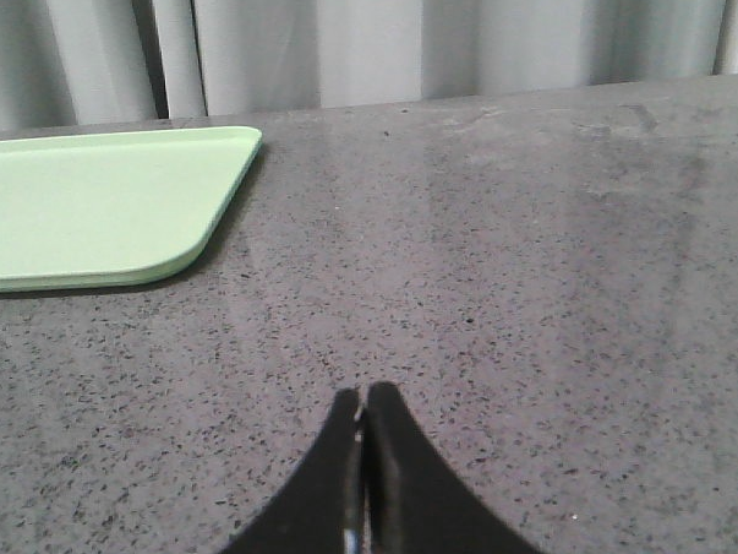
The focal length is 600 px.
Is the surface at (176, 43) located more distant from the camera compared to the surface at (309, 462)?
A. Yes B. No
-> A
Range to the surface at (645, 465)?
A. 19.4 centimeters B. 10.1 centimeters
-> A
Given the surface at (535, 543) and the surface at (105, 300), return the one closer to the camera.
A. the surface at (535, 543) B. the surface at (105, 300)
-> A
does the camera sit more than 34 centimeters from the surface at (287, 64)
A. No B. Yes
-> B
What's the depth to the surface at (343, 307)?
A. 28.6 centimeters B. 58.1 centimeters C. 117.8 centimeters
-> A
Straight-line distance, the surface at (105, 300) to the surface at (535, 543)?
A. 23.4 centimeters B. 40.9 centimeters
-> A
